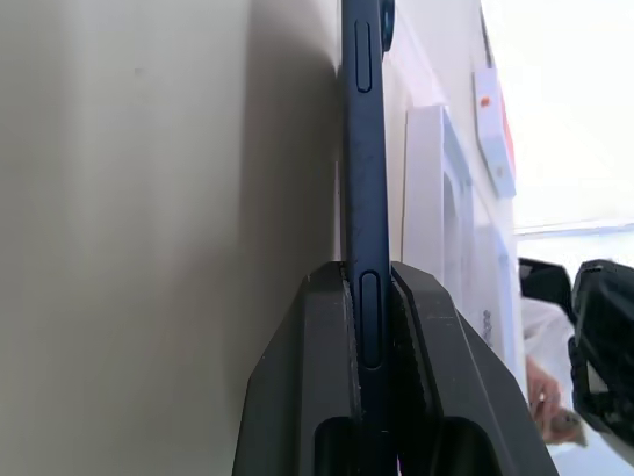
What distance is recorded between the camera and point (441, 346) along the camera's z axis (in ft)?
0.213

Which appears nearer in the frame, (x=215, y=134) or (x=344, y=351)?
(x=344, y=351)

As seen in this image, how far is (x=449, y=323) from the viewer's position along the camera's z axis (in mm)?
69

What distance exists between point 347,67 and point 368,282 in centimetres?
4.5

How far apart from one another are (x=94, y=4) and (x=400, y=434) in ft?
0.303

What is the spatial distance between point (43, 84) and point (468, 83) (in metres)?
0.513

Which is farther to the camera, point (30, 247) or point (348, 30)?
point (348, 30)

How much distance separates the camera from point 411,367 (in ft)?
0.216

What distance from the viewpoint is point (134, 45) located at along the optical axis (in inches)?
3.49

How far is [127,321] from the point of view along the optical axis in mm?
80

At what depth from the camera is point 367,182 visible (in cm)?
8.5

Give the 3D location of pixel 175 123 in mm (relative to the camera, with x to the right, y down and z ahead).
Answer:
(-29, -24, 94)

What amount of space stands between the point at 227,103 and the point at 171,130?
0.80 inches

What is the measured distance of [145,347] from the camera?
8.2cm

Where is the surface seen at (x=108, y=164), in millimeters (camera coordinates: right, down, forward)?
(-37, -13, 81)

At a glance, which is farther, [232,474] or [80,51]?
[80,51]

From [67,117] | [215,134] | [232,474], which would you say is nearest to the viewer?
[232,474]

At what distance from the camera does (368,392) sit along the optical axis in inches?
2.93

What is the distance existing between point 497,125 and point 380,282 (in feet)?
1.626

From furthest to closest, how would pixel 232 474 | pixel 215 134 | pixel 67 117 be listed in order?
1. pixel 215 134
2. pixel 67 117
3. pixel 232 474

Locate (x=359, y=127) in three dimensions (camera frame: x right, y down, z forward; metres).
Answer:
(0.008, -0.021, 0.088)

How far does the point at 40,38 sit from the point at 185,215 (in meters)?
0.039

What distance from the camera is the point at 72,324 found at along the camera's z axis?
7.3 centimetres
